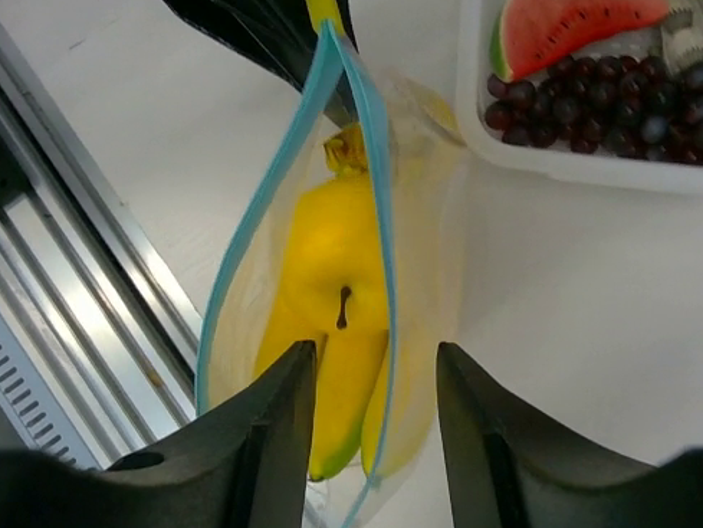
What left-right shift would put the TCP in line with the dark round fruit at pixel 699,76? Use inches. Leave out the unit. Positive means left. -8.7
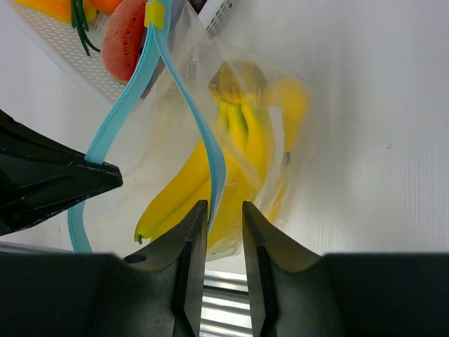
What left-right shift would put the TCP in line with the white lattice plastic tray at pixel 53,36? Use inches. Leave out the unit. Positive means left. 10.1
